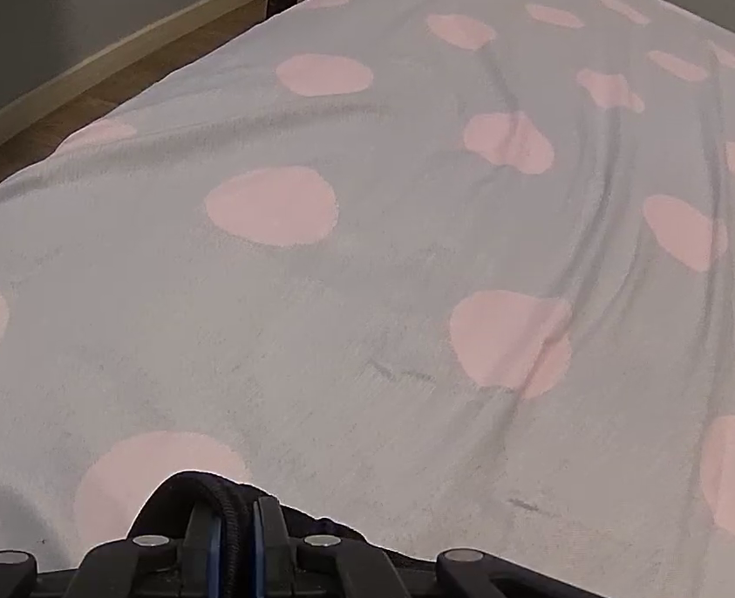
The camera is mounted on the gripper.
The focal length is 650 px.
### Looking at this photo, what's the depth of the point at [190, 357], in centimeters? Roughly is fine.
About 26 cm.

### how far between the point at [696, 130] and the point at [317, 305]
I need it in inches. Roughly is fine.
About 16 in.

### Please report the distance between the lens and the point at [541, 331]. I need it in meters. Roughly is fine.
About 0.31 m.

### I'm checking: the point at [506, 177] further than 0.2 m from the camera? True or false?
True.

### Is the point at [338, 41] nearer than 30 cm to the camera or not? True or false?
False.

